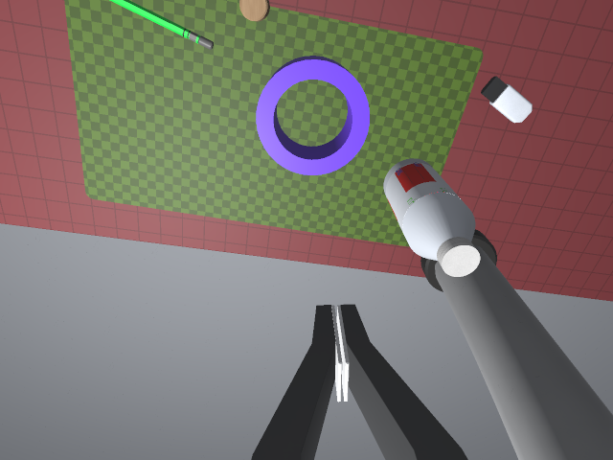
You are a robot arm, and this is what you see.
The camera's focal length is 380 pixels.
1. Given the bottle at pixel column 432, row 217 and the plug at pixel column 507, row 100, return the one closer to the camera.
The bottle.
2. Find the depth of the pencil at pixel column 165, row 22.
36.2 cm.
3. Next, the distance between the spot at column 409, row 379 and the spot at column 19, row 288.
187.3 cm.
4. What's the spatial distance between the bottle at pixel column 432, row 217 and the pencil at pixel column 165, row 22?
30.7 cm.
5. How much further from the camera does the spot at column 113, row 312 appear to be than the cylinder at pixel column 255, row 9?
139.2 cm.
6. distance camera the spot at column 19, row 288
166.6 cm.
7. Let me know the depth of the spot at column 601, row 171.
44.4 cm.
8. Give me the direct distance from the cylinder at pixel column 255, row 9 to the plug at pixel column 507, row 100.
26.7 cm.
